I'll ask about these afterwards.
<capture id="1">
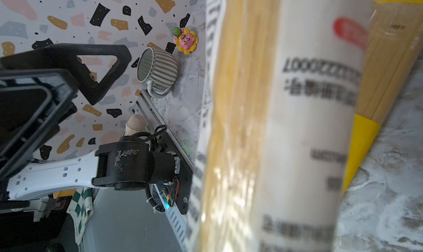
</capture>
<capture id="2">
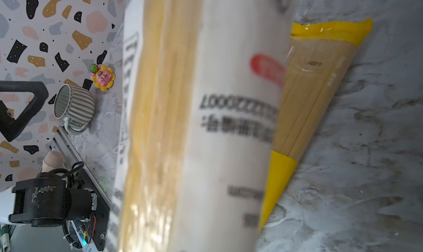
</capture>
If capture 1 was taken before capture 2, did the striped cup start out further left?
no
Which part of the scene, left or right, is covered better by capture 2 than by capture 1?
right
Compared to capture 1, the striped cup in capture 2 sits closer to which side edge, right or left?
left
